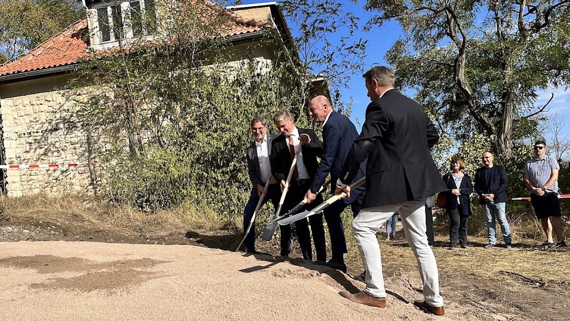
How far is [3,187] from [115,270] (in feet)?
35.7

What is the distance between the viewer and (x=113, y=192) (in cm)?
905

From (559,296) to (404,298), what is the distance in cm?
201

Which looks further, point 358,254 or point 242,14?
point 242,14

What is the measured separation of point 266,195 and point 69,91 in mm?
8308

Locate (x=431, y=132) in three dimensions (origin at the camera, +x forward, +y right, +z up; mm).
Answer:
(3852, 1213, 232)

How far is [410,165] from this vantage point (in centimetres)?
343

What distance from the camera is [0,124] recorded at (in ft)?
42.7

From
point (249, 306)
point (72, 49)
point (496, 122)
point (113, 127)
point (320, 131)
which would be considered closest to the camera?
point (249, 306)

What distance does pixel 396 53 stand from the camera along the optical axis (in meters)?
19.2

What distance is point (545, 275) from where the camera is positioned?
5.69m

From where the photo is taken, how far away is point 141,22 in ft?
35.6

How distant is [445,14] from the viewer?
54.1 ft

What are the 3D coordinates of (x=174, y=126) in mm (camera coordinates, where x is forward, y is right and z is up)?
(9820, -2329, 721)

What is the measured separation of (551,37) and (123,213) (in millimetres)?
14664

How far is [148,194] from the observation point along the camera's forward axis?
8.78 meters

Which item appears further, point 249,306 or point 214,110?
point 214,110

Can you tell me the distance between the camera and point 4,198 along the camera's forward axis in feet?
33.7

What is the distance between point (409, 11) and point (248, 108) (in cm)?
969

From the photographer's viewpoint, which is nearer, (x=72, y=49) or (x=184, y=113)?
(x=184, y=113)

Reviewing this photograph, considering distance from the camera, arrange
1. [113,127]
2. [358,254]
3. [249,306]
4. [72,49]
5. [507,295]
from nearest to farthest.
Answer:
[249,306], [507,295], [358,254], [113,127], [72,49]

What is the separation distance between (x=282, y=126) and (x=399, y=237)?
6279 mm

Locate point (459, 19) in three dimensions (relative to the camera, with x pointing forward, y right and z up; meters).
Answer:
(16.31, 6.12, 4.94)
